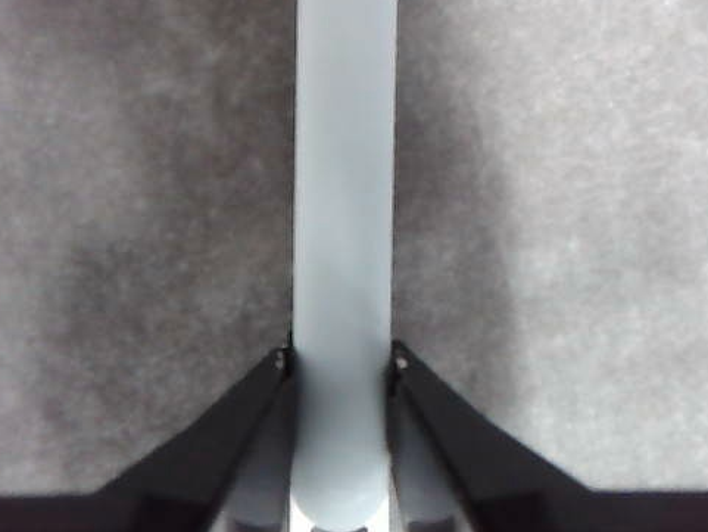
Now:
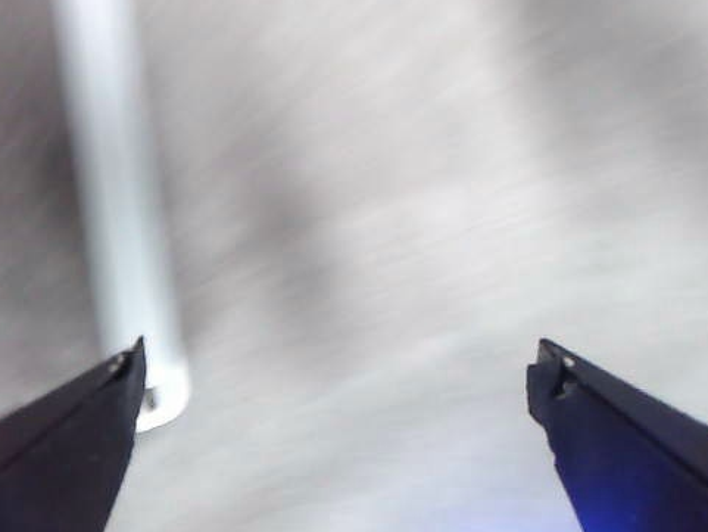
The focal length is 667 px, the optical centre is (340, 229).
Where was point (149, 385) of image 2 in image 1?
[366, 518]
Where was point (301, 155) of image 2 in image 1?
[673, 141]
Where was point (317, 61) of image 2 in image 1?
out of view
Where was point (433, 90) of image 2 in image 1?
out of view
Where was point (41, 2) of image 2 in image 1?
out of view
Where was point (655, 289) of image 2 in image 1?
out of view
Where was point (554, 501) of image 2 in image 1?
on the gripper
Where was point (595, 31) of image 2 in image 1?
out of view
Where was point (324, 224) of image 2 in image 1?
[697, 273]
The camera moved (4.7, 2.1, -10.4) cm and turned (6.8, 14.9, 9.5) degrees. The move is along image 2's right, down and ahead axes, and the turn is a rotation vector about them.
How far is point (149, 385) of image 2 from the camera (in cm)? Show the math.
In image 1: (366, 518)
Lens distortion: small
Without the rotation = (366, 518) rotated by (-6.8, -14.9, -9.5) degrees = (246, 629)
Shift in y = 629 - 385 = 244 px
Pixels from centre = 629 - 229 = 400 px
Depth = (focal length * move down - pixels from centre * move ahead) / shift = (667 * 2.1 - 400 * (-10.4)) / 244 = (1400.7 - (-4160)) / 244 = 5560.7 / 244 = 22.8 cm
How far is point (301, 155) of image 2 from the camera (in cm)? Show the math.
In image 1: (673, 141)
Lens distortion: small
Without the rotation = (673, 141) rotated by (-6.8, -14.9, -9.5) degrees = (465, 190)
Shift in x = 465 - 301 = 164 px
Pixels from centre = 465 - 340 = 125 px
Depth = (focal length * move right - pixels from centre * move ahead) / shift = (667 * 4.7 - 125 * (-10.4)) / 164 = (3134.9 - (-1300)) / 164 = 4434.9 / 164 = 27.0 cm
